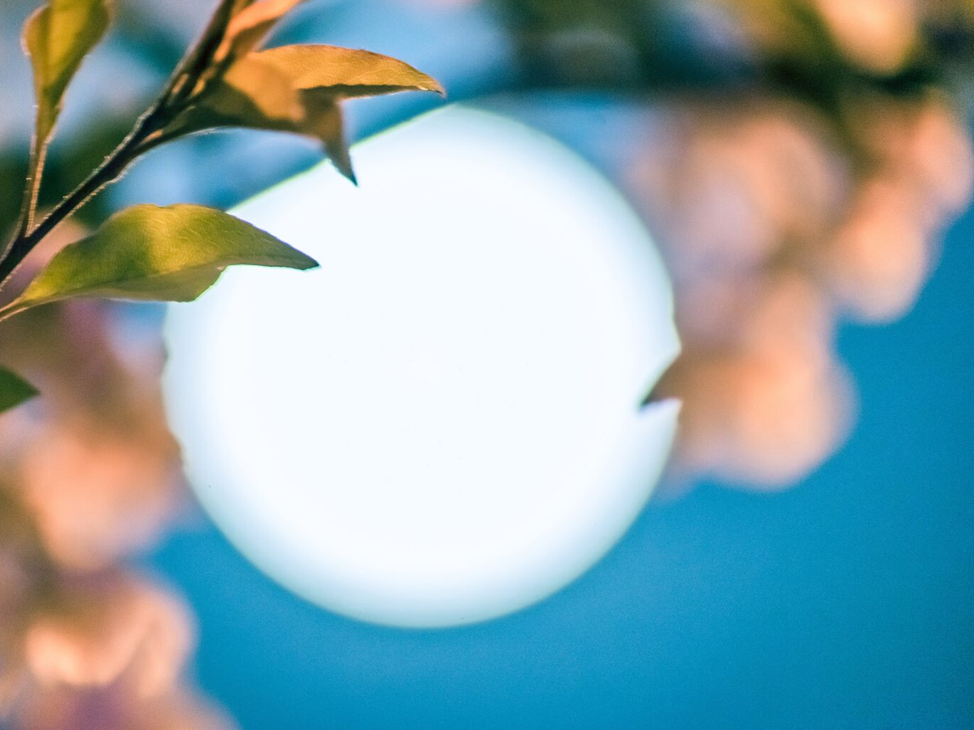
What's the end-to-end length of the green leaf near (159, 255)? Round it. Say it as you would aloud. Four centimetres
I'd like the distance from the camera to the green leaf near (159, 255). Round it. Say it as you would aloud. Fourteen centimetres
